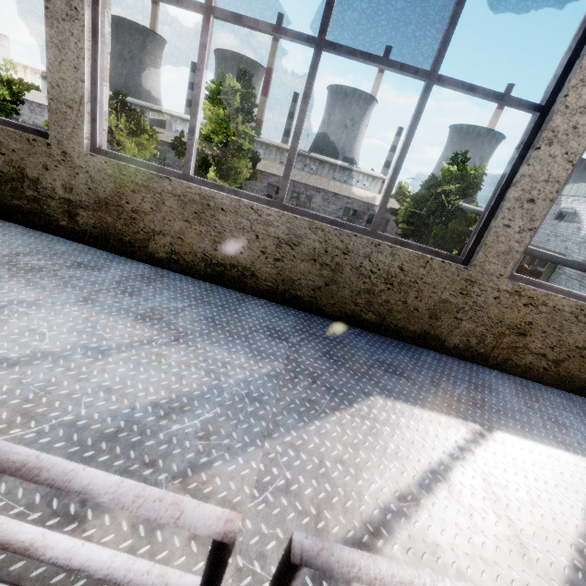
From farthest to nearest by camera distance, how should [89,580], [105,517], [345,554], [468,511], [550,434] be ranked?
[550,434]
[468,511]
[105,517]
[89,580]
[345,554]

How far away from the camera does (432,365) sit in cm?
279

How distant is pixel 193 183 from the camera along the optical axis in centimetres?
281

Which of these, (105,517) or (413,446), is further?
(413,446)

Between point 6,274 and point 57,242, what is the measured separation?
2.80 ft

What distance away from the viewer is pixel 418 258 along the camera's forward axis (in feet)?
9.06

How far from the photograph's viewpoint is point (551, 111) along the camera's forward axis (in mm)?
2301

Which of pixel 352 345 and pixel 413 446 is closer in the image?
pixel 413 446

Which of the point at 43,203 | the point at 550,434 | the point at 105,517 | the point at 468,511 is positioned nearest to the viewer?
the point at 105,517

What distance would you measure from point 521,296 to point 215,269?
9.75 feet

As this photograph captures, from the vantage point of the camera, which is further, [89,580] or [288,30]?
[288,30]

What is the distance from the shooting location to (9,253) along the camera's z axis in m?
2.53

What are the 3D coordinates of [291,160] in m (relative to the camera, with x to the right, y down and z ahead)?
(-0.02, -1.19, 2.64)

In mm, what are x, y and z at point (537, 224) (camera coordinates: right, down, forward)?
(2106, -588, 2547)

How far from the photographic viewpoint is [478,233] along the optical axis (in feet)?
8.82

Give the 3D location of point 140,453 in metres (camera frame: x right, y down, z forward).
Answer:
(-0.67, 0.71, 1.30)

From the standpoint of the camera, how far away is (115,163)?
2.76 metres

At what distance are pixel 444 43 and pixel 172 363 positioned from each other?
3.04 metres

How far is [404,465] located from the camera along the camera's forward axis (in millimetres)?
1643

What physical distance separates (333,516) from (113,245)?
3.08 meters

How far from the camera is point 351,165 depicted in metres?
47.8

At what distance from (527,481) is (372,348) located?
4.42 ft

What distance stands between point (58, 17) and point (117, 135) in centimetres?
1997
